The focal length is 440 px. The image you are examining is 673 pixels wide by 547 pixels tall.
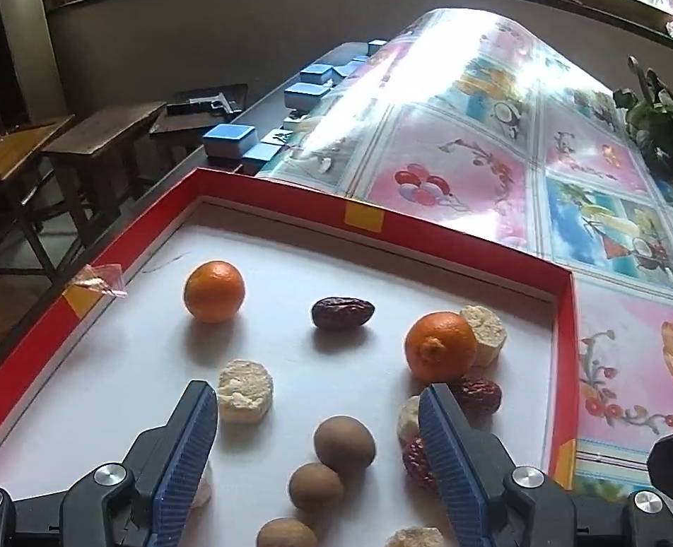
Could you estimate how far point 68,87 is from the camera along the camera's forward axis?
153.3 cm

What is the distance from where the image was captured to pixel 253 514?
0.517 feet

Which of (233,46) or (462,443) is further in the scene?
(233,46)

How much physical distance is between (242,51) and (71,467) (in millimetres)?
1463

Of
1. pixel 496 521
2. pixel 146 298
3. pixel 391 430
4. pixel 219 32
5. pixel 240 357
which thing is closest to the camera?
pixel 496 521

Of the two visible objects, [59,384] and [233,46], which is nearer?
[59,384]

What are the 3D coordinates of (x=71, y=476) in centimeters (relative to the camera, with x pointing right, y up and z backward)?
(-12.3, -9.4, -15.9)

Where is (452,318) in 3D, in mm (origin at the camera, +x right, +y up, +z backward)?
(54, -20, -196)

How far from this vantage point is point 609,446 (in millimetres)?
185

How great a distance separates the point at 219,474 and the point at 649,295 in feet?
1.018

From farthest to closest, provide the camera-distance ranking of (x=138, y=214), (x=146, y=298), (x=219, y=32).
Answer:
(x=219, y=32) > (x=138, y=214) > (x=146, y=298)

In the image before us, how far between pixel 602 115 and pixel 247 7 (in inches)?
46.86

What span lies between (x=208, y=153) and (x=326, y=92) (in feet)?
0.444

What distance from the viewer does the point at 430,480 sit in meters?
0.160

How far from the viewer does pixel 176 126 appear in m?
1.107

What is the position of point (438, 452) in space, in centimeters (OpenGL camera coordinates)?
(2.5, -4.4, -9.8)

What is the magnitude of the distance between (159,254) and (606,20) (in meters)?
1.366

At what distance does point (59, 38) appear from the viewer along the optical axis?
1392 millimetres

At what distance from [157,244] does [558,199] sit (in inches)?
13.00

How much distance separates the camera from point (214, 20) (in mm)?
1277

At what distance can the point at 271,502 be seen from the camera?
16.2 cm

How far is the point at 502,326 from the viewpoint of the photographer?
22.1 centimetres

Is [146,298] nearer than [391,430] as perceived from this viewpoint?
No
